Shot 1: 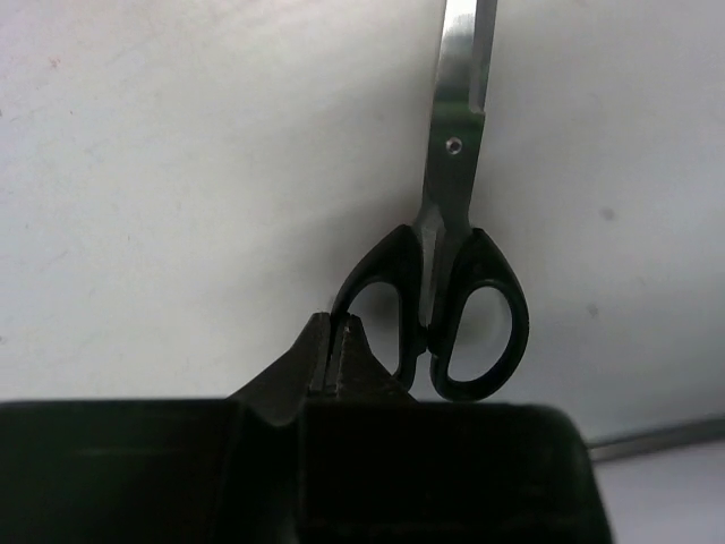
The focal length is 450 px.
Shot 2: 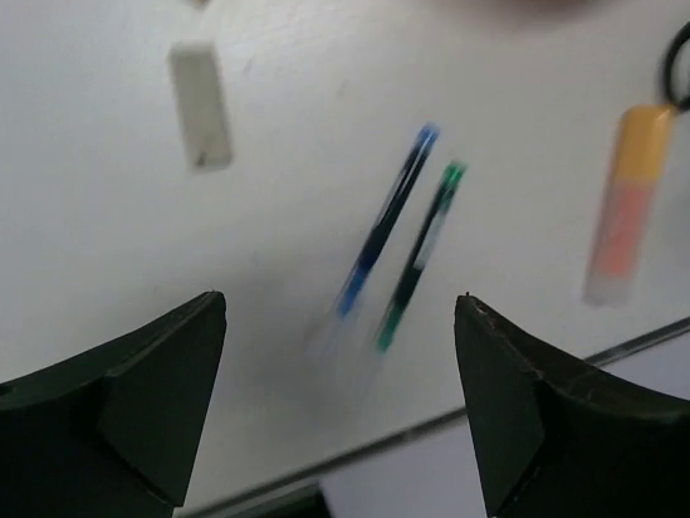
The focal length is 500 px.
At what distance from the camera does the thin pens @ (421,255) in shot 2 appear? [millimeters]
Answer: 277
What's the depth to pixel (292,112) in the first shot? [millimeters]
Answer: 127
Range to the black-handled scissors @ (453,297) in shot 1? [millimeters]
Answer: 140
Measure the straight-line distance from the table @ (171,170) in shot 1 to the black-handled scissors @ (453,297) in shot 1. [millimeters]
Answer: 97
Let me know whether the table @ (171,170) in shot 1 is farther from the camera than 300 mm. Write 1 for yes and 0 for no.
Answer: 0
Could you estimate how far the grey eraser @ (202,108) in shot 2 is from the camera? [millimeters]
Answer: 247
